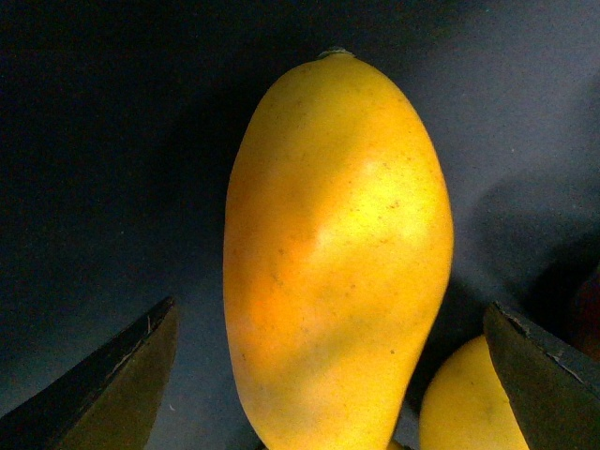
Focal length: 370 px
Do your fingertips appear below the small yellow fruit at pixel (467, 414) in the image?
No.
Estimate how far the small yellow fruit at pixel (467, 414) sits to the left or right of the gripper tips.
Around 4.1 cm right.
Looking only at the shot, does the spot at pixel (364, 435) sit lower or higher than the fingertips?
In the shot, the spot at pixel (364, 435) appears lower than the fingertips.
